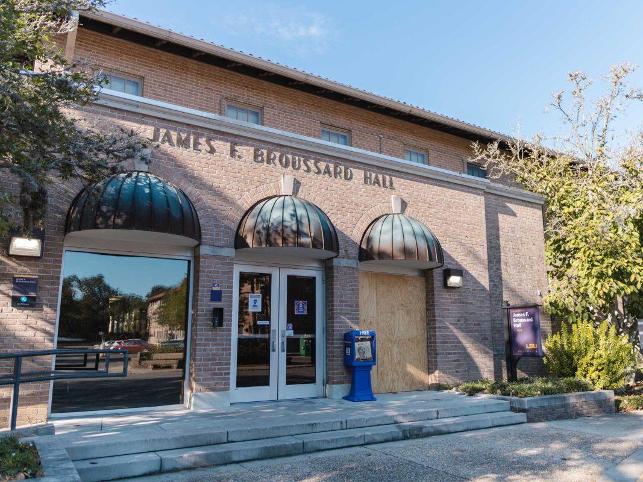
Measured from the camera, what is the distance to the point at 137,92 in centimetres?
1149

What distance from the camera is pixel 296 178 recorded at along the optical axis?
10475mm

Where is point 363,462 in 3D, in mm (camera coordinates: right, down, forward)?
(540, 2823, 6365)

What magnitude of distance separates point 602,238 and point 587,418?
192 inches

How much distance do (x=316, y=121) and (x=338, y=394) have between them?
718cm

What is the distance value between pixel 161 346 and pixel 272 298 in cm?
226

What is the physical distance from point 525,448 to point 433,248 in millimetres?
4721

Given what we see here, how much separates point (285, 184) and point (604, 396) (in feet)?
26.2

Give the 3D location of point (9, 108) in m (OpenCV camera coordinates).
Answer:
(-3.56, -1.52, 5.84)

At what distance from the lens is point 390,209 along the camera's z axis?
38.2ft

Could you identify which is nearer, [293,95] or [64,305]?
[64,305]

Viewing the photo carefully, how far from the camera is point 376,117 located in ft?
47.2

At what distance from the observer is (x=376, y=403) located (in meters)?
9.53

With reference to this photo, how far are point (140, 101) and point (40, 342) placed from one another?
4.30 meters

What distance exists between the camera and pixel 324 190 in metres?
10.8

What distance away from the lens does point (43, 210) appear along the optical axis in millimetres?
7018

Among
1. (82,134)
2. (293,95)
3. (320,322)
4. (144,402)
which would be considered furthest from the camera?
(293,95)

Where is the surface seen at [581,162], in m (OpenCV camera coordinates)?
(7.69, -2.33, 14.57)

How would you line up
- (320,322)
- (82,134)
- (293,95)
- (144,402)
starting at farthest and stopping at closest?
1. (293,95)
2. (320,322)
3. (144,402)
4. (82,134)

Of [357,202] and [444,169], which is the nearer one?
[357,202]

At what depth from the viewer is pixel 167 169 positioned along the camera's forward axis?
29.8 ft

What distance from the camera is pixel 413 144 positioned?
49.0 ft

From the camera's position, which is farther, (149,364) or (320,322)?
(320,322)
